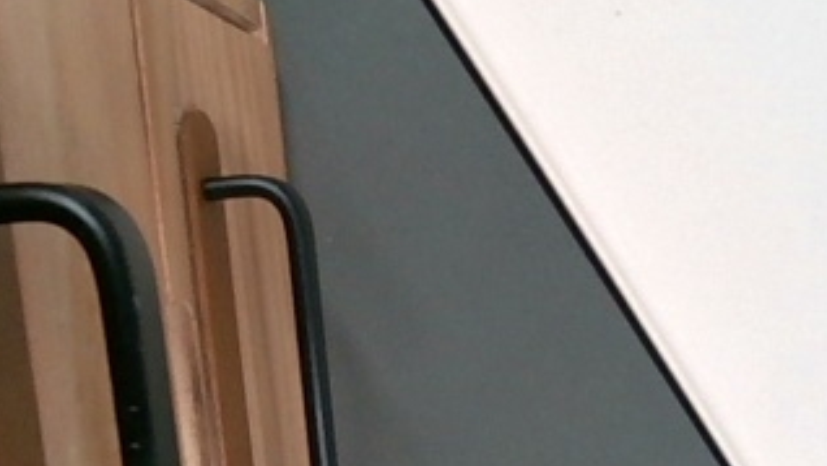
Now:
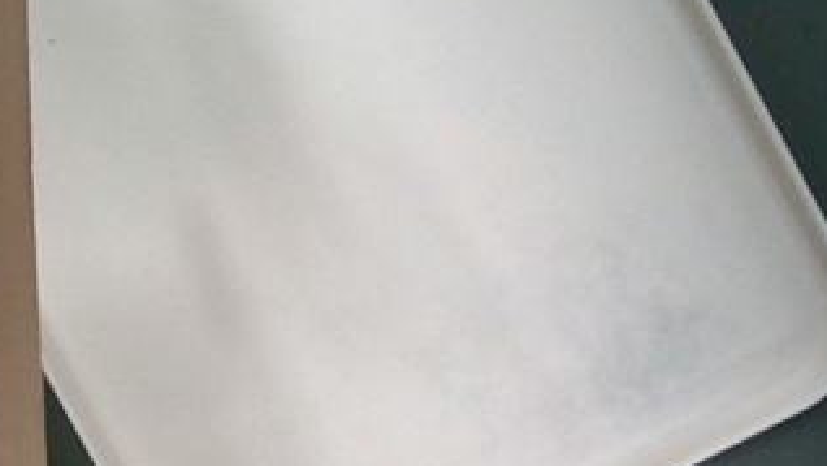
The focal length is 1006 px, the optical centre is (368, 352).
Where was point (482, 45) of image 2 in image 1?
out of view
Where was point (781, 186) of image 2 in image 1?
out of view
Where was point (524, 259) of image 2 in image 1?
out of view
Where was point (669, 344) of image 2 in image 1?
out of view
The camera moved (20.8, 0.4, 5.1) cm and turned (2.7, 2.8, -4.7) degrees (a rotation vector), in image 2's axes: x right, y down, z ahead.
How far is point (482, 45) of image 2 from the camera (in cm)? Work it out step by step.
In image 1: out of view, so can't triangulate
Depth by eye ≈ 34.9 cm
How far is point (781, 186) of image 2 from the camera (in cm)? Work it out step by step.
In image 1: out of view, so can't triangulate
Depth by eye ≈ 34.2 cm
